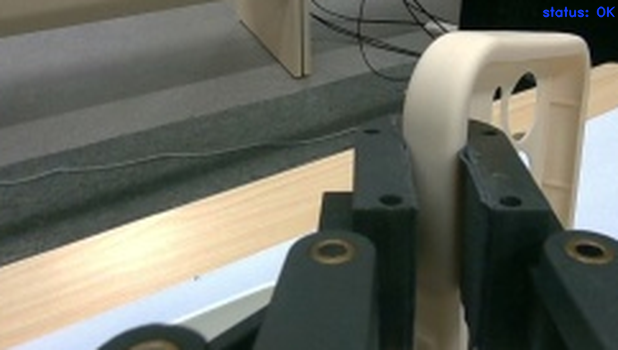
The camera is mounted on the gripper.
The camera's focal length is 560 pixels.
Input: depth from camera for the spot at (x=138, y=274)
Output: 1.5 ft
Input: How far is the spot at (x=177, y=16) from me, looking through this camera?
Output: 7.7 ft
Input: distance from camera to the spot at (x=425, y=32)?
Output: 7.2 ft
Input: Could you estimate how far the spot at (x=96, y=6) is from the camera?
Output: 5.1 ft
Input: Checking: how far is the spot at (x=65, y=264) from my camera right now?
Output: 1.5 ft
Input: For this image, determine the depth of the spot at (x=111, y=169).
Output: 5.3 ft
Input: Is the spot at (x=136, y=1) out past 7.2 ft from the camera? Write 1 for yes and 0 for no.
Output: 0
